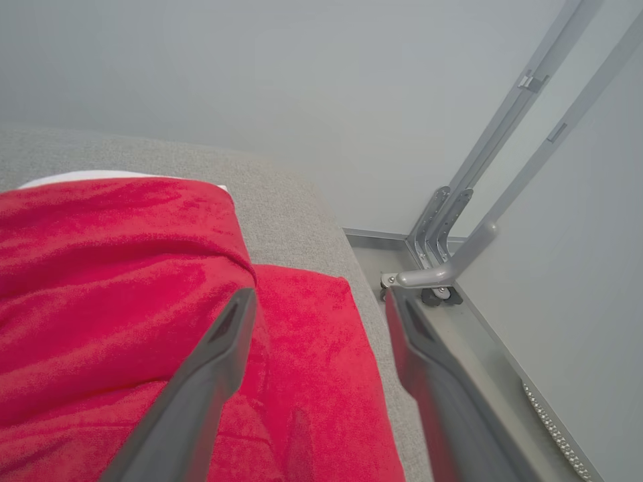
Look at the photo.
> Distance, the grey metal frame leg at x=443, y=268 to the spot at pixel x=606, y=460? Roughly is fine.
Estimated: 44cm.
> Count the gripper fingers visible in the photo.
two
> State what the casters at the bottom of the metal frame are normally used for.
rolling the frame around
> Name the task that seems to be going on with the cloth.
folding or arranging the cloth
